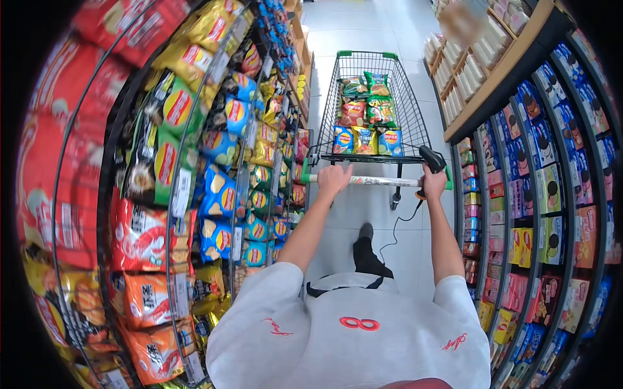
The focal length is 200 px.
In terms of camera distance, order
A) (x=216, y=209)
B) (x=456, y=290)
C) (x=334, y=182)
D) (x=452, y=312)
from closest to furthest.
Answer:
(x=452, y=312), (x=456, y=290), (x=216, y=209), (x=334, y=182)

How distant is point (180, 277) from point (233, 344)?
0.769ft

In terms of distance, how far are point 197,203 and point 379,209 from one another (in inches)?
52.65

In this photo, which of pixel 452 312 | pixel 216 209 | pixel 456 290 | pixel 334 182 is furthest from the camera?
pixel 334 182

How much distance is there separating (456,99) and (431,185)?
133.9 cm

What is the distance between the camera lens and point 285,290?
1.048ft

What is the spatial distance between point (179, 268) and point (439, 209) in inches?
26.36

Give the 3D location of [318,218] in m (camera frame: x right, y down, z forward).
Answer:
(-0.013, 0.058, 0.509)

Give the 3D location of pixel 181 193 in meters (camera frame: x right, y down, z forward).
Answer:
(-0.284, -0.005, 0.328)

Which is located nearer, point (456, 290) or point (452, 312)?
point (452, 312)

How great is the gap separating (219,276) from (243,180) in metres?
0.346

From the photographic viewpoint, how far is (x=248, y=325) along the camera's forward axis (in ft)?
0.709

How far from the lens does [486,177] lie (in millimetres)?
1067

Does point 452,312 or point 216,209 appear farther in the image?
point 216,209

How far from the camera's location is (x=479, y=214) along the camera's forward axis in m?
1.217

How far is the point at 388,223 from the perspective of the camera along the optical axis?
5.087 ft

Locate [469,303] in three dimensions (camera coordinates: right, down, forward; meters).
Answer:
(0.281, 0.206, 0.265)

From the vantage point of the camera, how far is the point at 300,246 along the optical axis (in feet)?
1.477

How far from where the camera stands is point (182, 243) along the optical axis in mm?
337

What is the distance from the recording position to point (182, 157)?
1.098 feet

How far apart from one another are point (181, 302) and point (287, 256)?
27.2 centimetres

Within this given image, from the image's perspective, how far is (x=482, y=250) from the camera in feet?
3.437

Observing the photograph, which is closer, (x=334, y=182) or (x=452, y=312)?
(x=452, y=312)
